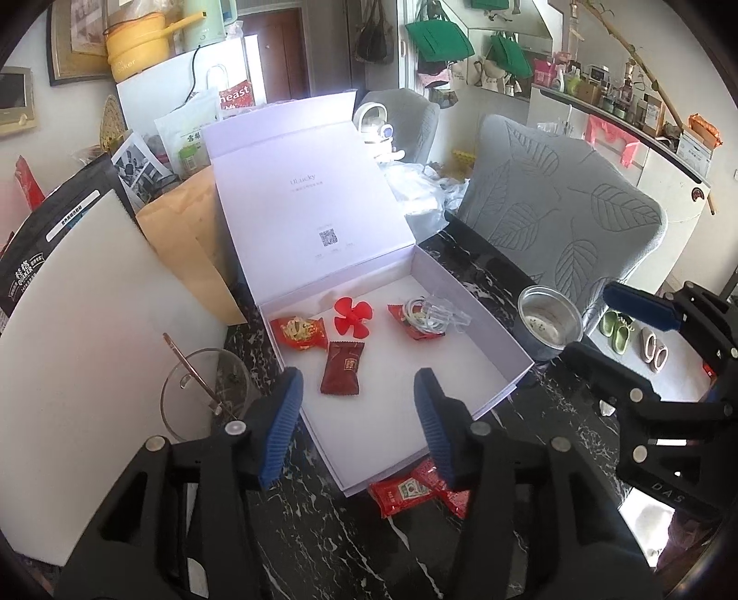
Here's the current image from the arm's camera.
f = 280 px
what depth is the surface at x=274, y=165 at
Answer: 34.3 centimetres
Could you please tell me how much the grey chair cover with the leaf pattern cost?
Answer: I'm sorry, but I can't tell what it cost from a photo.
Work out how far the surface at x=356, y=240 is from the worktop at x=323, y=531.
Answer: 33.4 centimetres
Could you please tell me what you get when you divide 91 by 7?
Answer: Dividing 91 by 7 gives 13.
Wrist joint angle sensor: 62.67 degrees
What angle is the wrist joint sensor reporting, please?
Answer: The wrist joint sensor is reporting 62.67 degrees.
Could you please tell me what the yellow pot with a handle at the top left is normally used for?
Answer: Cooking food
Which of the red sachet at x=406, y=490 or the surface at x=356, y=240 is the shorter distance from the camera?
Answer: The red sachet at x=406, y=490
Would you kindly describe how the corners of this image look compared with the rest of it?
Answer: Darkened, with black edges
